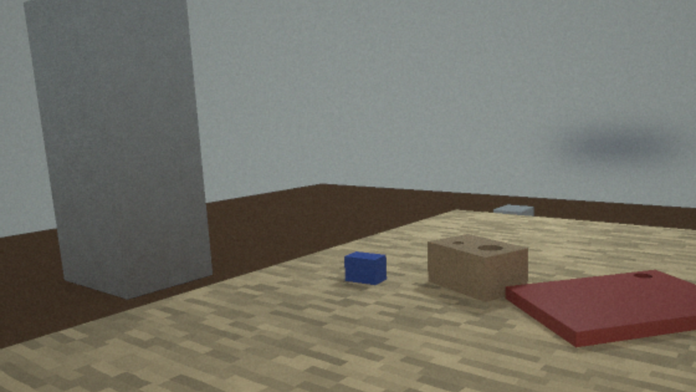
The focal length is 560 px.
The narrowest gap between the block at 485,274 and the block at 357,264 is 5.6 cm.
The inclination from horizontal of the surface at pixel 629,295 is 0 degrees.
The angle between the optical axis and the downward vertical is 82 degrees.
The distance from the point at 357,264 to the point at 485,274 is 18.0 cm.
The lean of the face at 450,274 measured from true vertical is 0 degrees.
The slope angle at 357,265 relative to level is 90 degrees.
